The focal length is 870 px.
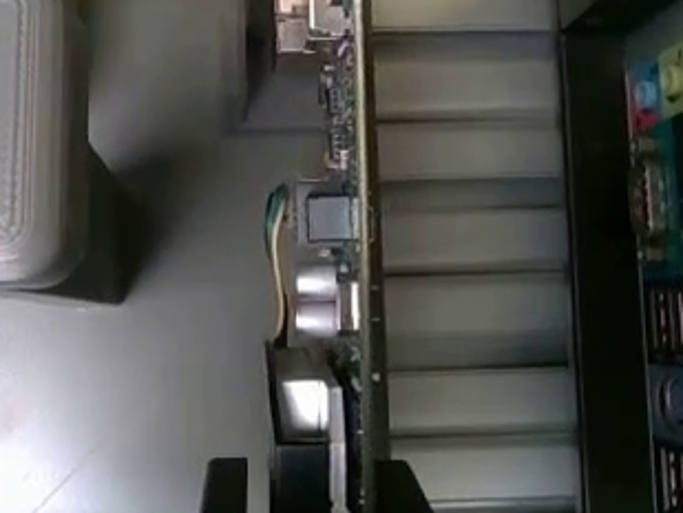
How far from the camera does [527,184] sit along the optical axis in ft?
0.751

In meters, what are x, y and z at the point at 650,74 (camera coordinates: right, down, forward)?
(0.070, -0.042, 0.202)

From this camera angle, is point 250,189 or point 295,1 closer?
point 295,1

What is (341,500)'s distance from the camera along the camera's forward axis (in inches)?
4.95

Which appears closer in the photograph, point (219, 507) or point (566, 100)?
point (219, 507)

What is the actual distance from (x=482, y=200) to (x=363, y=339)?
10.6 cm

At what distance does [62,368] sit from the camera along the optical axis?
207mm

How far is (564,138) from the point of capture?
0.219 metres

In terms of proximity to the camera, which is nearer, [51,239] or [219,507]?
[51,239]

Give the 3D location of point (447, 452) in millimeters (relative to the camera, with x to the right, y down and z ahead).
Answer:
(25, 47, 223)

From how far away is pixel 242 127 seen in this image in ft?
0.709

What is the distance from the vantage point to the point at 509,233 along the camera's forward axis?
0.747 ft

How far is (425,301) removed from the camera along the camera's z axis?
0.224 m

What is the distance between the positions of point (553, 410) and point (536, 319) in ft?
0.073

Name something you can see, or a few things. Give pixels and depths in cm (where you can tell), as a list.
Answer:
- gpu [354,178]
- slatted desk [467,286]: 22.6 cm
- case [646,239]: 20.7 cm

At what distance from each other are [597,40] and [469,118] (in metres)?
0.036

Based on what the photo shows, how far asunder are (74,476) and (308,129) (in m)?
0.101

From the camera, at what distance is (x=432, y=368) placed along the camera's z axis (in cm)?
22.4
